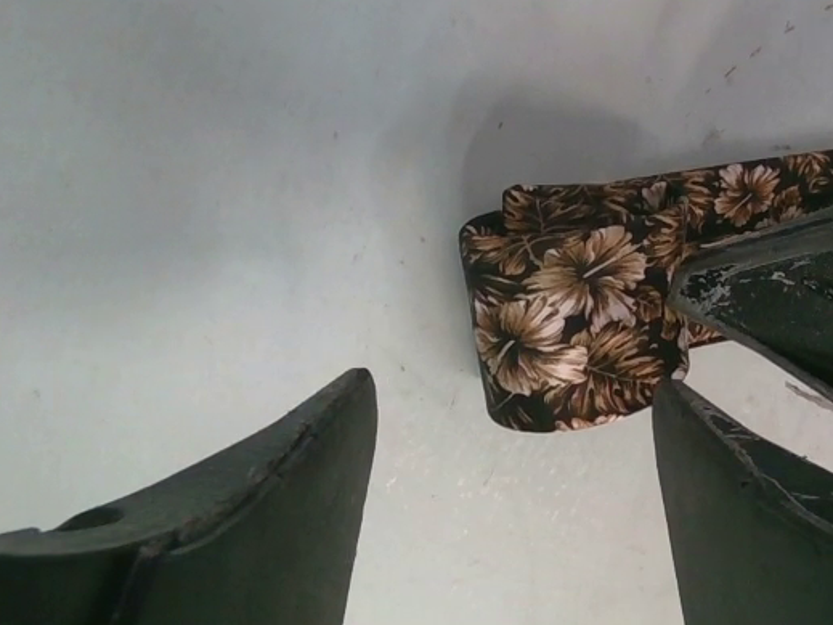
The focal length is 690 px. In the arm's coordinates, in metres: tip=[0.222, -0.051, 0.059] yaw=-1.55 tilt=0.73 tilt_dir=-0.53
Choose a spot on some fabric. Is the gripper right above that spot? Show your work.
Fabric: at (573, 254)
Spot straight below the gripper: (432, 329)
Gap right in the picture ~ 0.024 m
Gap up in the picture ~ 0.027 m
Picture right, in the arm's axes = (cos(yaw), sin(yaw)) = (cos(-1.55), sin(-1.55)) = (0.021, -1.000)
Picture up, in the arm's axes = (-sin(yaw), cos(yaw)) = (1.000, 0.021)
Move = gap right * picture right + gap up * picture up = 0.024 * (0.021, -1.000) + 0.027 * (1.000, 0.021) = (0.028, -0.023) m
Target = tip + move = (0.222, -0.051) + (0.028, -0.023) = (0.250, -0.074) m
Length of the move = sqrt(0.028**2 + (-0.023)**2) = 0.036 m
Lined up (within 0.02 m)? 0.036 >= 0.02, so no
